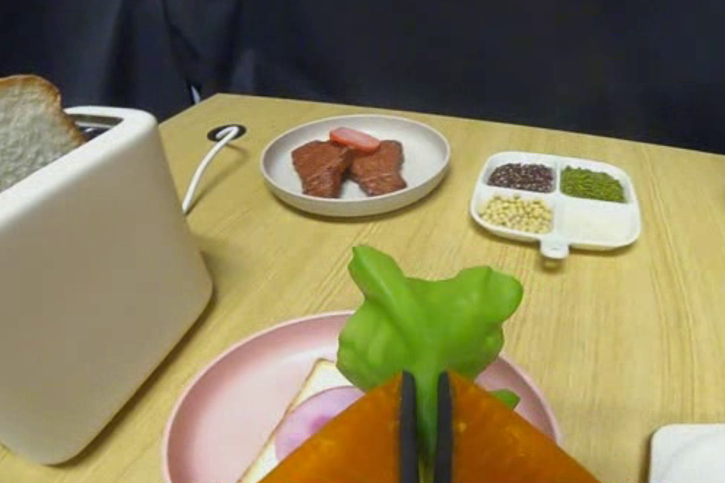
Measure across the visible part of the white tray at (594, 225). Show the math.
Actual size ≈ 17.1 cm
Edges: (471, 196), (639, 218)
Size in pixels = √((639 − 471)² + (218 − 196)²) = 169 px
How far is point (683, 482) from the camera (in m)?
0.192
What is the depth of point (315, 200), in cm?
44.2
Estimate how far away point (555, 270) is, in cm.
39.2
